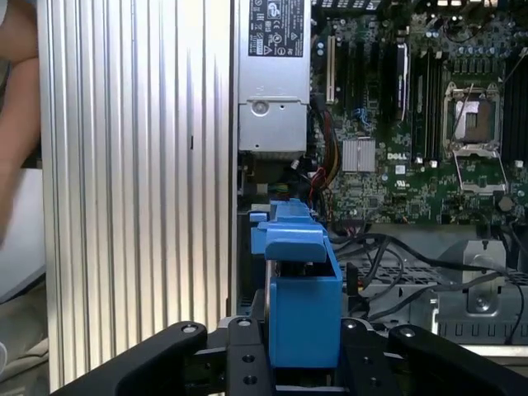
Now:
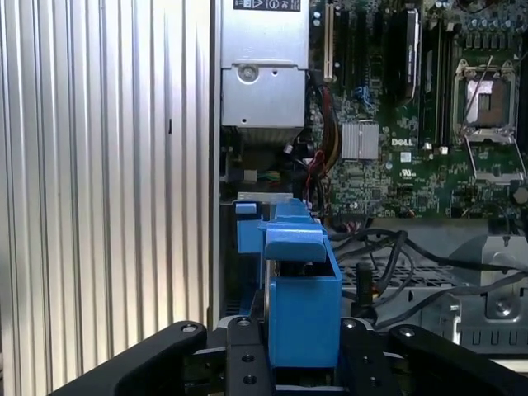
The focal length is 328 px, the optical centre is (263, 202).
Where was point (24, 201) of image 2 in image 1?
[67, 208]
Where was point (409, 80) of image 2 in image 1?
[399, 105]
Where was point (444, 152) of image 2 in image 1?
[433, 165]
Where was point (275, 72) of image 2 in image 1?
[282, 106]
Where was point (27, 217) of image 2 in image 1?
[69, 221]
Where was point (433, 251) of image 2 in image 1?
[424, 253]
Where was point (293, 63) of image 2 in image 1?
[297, 98]
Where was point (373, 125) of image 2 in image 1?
[370, 142]
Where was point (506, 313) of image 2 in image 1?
[485, 308]
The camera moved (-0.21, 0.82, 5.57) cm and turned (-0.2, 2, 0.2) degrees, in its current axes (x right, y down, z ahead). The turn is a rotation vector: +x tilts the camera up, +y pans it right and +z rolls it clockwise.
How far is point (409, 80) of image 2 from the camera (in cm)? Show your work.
Same point in image 1: (399, 105)
Lens distortion: small
Corrected for the turn = (399, 105) rotated by (0.2, -2, -0.2) degrees = (386, 105)
Shift in y = 105 - 80 = 25 px
Pixels from centre = 105 - 202 = -97 px
Depth = (focal length * move down - pixels from centre * move ahead) / shift = (328 * 0.82 - (-97) * 5.57) / 25 = (268.96 - (-540.29)) / 25 = 809.25 / 25 = 32.4 cm
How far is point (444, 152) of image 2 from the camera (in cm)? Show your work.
Same point in image 1: (433, 165)
Lens distortion: small
Corrected for the turn = (433, 165) rotated by (0.2, -2, -0.2) degrees = (419, 164)
Shift in x = 419 - 444 = -25 px
Pixels from centre = 419 - 263 = 156 px
Depth = (focal length * move right - pixels from centre * move ahead) / shift = (328 * (-0.21) - 156 * 5.57) / (-25) = (-68.88 - 868.92) / (-25) = -937.8 / (-25) = 37.5 cm
